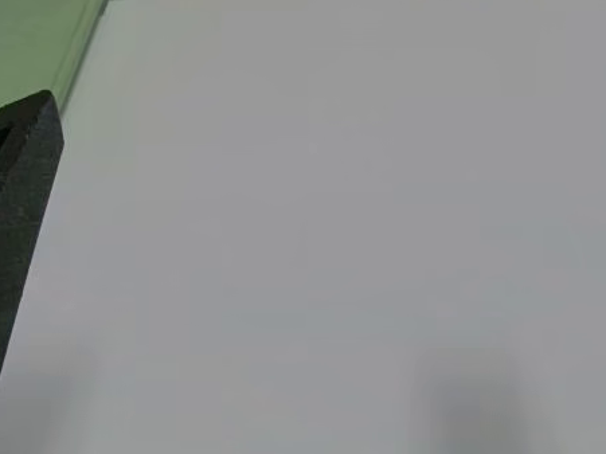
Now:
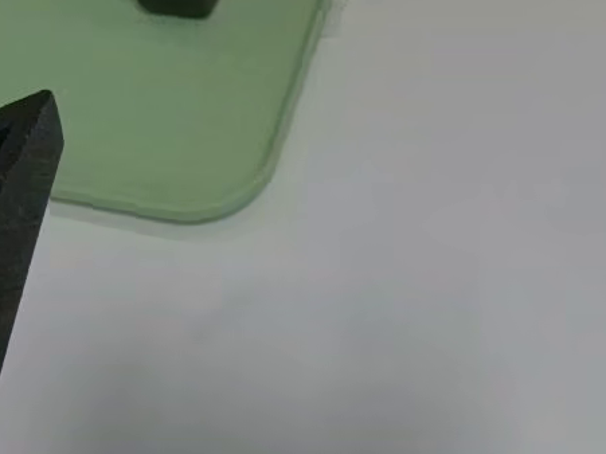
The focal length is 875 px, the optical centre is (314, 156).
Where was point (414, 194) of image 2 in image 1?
[234, 126]
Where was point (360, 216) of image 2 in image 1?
[171, 156]
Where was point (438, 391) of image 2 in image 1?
[287, 323]
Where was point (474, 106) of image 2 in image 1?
[294, 40]
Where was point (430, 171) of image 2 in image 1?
[250, 103]
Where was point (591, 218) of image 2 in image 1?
[442, 124]
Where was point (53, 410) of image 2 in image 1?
out of view
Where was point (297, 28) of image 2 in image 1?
out of view
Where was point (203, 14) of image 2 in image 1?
out of view
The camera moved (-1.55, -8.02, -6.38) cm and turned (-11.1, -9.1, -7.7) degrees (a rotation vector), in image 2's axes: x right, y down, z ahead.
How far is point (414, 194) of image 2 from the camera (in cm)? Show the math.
Same point in image 1: (234, 126)
Lens distortion: small
Without the rotation = (234, 126) rotated by (11.1, 9.1, 7.7) degrees = (390, -48)
Disparity in y = -48 - 194 = -242 px
Pixels from centre = -48 - 156 = -204 px
Depth = (focal length × move down - pixels from centre × move ahead) / disparity = (875 × (-8.02) - (-204) × (-6.38)) / (-242) = (-7017.5 - 1301.52) / (-242) = -8319.02 / (-242) = 34.4 cm
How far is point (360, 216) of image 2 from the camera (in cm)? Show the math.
Same point in image 1: (171, 156)
Lens distortion: small
Without the rotation = (171, 156) rotated by (11.1, 9.1, 7.7) degrees = (323, -24)
Disparity in y = -24 - 216 = -240 px
Pixels from centre = -24 - 156 = -180 px
Depth = (focal length × move down - pixels from centre × move ahead) / disparity = (875 × (-8.02) - (-180) × (-6.38)) / (-240) = (-7017.5 - 1148.4) / (-240) = -8165.9 / (-240) = 34.0 cm
